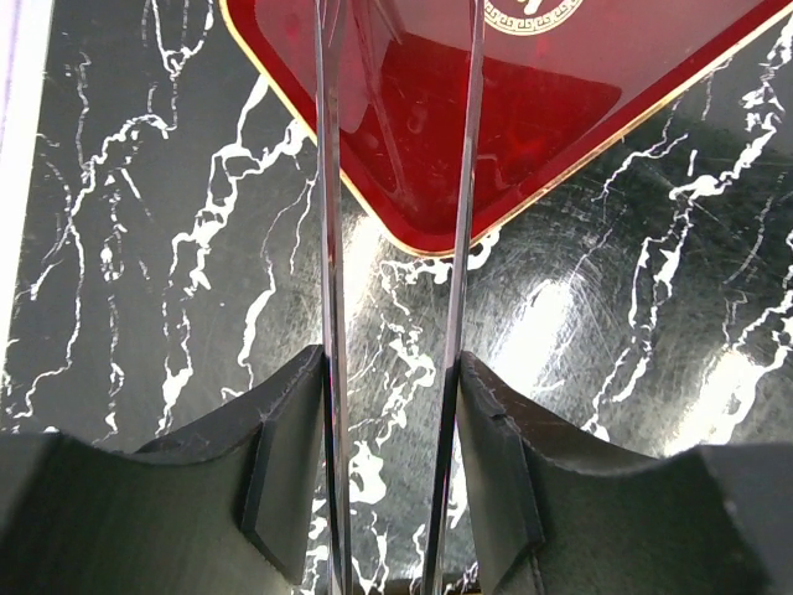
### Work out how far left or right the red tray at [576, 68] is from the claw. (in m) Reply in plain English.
0.080 m to the right to line up with the red tray.

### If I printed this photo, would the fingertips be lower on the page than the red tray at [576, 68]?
Yes.

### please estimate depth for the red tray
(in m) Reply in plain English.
Somewhere near 0.213 m.

